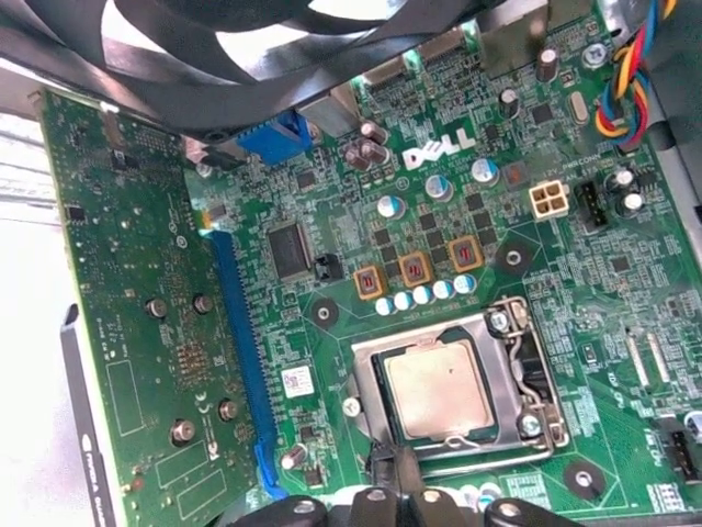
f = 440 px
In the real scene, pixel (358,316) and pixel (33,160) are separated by 0.143 m, point to point.
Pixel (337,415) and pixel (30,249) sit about 0.167 m from each other.
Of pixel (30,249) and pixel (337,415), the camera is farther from pixel (30,249).
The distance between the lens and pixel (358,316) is 0.171 m.
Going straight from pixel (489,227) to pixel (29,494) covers 0.214 m.
